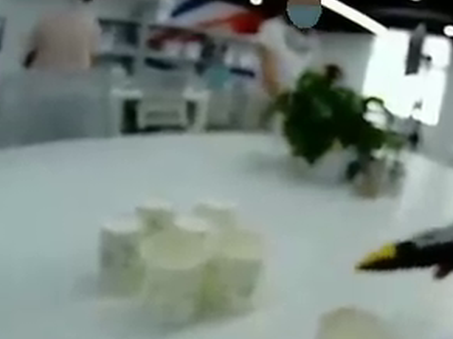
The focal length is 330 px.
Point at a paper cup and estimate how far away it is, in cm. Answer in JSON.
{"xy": [172, 256], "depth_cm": 32.5}
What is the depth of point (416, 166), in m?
1.532
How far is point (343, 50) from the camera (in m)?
5.500
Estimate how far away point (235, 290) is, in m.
0.358
